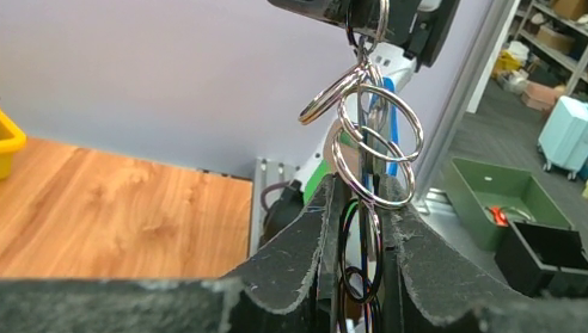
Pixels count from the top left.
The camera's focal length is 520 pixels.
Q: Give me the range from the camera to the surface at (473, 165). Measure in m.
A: 0.989 m
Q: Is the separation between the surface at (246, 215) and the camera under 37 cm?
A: no
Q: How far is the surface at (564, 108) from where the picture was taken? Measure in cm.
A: 359.4 cm
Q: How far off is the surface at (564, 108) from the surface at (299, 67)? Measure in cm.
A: 343.1 cm
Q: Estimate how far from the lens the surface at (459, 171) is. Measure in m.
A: 0.986 m
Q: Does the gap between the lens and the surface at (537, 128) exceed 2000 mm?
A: yes
